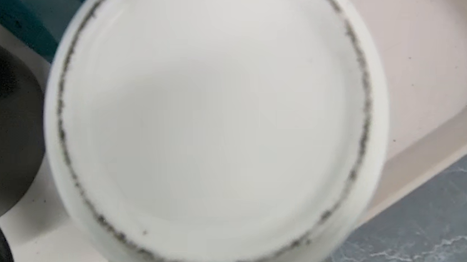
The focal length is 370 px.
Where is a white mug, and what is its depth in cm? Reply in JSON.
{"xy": [213, 101], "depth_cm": 8.4}
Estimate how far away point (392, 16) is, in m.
0.167
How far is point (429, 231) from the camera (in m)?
0.155
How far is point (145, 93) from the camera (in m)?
0.084
